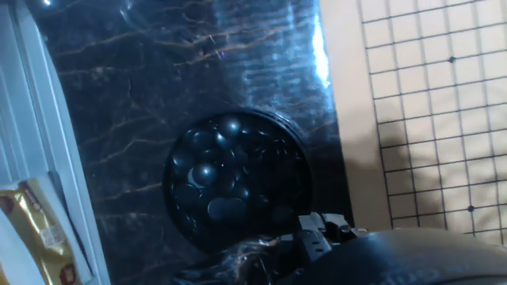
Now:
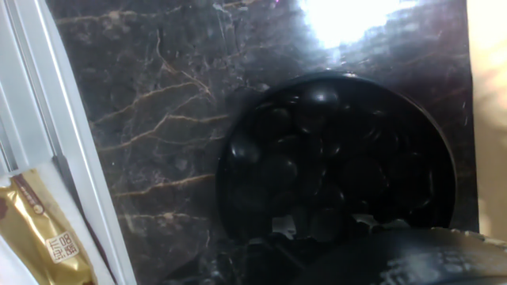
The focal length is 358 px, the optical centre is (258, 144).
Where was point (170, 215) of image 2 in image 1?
[134, 215]
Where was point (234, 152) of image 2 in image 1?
[175, 161]
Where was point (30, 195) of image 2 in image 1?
[31, 196]
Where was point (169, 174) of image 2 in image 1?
[135, 183]
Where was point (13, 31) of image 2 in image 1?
[25, 80]
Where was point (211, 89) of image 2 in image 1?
[166, 121]
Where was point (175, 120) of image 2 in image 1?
[140, 143]
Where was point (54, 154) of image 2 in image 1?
[49, 170]
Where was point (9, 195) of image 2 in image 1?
[16, 196]
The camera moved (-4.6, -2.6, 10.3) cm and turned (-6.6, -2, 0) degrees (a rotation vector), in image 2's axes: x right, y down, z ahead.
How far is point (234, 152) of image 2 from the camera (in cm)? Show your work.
Match in image 1: (175, 161)
Lens distortion: small
Without the rotation = (175, 161) rotated by (6.6, 2, 0) degrees = (188, 120)
Shift in x = 188 − 234 = -46 px
Pixels from centre = 188 − 258 = -70 px
Depth = (focal length × move right − pixels from centre × move ahead) ÷ shift = (358 × (-4.6) − (-70) × 10.3) ÷ (-46) = (-1646.8 − (-721)) ÷ (-46) = -925.8 ÷ (-46) = 20.1 cm
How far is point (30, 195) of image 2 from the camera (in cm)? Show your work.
Match in image 1: (31, 196)
Lens distortion: small
Without the rotation = (31, 196) rotated by (6.6, 2, 0) degrees = (50, 154)
Shift in y = 154 − 195 = -41 px
Pixels from centre = 154 − 144 = 10 px
Depth = (focal length × move down − pixels from centre × move ahead) ÷ shift = (358 × (-2.6) − 10 × 10.3) ÷ (-41) = (-930.8 − 103) ÷ (-41) = -1033.8 ÷ (-41) = 25.2 cm
